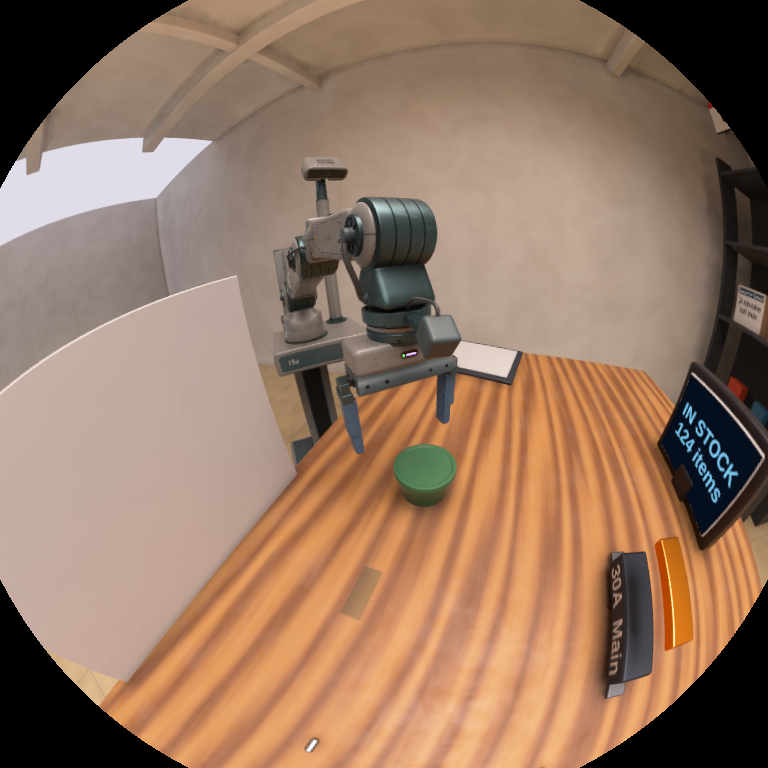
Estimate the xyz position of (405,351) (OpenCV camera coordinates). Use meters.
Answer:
(0.021, -0.031, 0.248)

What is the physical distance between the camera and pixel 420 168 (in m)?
1.50

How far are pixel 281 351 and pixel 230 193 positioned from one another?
115.88 inches

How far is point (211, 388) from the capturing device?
0.27 meters

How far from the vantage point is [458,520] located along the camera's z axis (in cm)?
33.6

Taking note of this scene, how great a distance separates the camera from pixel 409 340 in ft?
0.77

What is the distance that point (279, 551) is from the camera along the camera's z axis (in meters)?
0.30

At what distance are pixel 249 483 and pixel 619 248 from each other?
2446 mm

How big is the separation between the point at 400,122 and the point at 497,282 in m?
1.57

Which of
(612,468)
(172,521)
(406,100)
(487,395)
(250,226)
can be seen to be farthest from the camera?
(250,226)

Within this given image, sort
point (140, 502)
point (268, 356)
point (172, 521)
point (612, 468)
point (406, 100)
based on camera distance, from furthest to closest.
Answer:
point (268, 356) > point (406, 100) > point (612, 468) > point (172, 521) > point (140, 502)

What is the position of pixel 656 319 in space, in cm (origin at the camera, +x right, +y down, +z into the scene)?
(225.6, -53.4, 124.4)

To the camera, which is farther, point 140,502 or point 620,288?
point 620,288

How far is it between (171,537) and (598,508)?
619 millimetres

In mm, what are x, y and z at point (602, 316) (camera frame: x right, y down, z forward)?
(1726, -533, 1492)

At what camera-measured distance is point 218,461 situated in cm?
28.1

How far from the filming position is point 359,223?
183 mm

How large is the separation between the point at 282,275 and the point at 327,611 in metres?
1.06

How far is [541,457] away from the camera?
418 millimetres

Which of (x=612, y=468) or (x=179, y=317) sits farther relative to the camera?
(x=612, y=468)

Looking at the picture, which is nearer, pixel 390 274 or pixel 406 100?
pixel 390 274

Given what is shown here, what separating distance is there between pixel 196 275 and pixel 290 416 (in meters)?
2.93

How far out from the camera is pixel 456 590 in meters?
0.24
